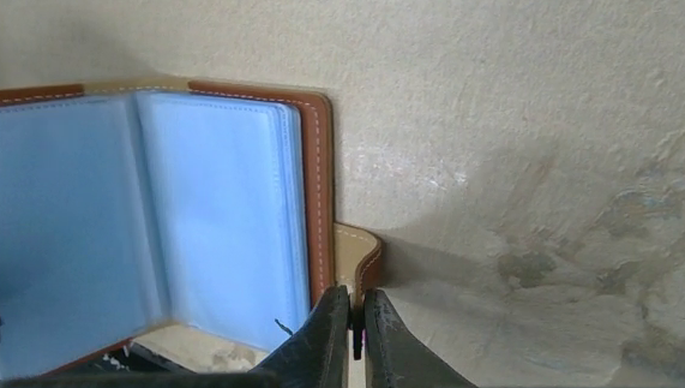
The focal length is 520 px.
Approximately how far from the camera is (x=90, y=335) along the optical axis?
195mm

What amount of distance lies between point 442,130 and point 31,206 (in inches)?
5.28

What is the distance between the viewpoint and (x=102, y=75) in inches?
8.35

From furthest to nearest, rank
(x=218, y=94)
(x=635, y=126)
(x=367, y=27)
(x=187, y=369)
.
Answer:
1. (x=187, y=369)
2. (x=218, y=94)
3. (x=367, y=27)
4. (x=635, y=126)

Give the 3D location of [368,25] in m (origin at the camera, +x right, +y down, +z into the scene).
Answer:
(0.007, -0.046, 0.146)

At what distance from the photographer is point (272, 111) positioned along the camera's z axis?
162 mm

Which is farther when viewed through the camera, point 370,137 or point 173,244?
point 173,244

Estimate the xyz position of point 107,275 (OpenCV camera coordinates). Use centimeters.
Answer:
(-8.7, 3.0, 19.5)

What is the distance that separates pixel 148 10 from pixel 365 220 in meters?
0.11

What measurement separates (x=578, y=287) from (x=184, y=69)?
147 millimetres

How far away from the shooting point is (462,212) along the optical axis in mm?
148

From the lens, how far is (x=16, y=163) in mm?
169

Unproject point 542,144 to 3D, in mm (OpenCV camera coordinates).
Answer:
(51, -12, 130)

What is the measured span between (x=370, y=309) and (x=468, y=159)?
0.05 meters

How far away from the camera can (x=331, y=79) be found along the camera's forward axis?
0.516 ft

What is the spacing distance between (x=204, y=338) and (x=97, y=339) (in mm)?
49

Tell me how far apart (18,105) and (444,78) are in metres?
0.13

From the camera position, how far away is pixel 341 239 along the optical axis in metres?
0.17

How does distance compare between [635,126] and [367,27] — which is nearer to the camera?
[635,126]

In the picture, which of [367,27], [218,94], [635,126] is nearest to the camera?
[635,126]

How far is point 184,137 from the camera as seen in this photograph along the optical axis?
0.604ft

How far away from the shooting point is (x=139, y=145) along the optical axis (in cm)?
19.4

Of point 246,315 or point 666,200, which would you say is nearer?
point 666,200
